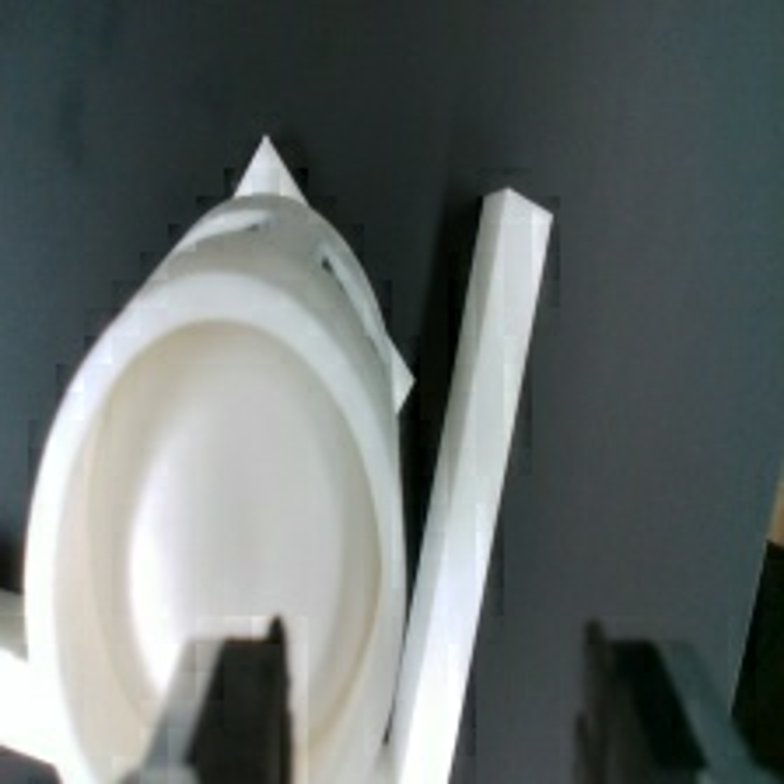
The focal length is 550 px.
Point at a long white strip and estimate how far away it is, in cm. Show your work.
Position in the image: (512, 232)
Edge pixels: (436, 483), (498, 494)
Size in the image = sqrt((498 - 436)^2 + (494 - 483)^2) = 63 px
Actual size ≈ 2.7 cm
Distance = focal length * actual size / size in the image = 550 * 2.7 / 63 = 23.6 cm
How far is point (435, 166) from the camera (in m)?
0.248
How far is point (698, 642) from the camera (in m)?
0.288
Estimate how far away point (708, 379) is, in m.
0.278
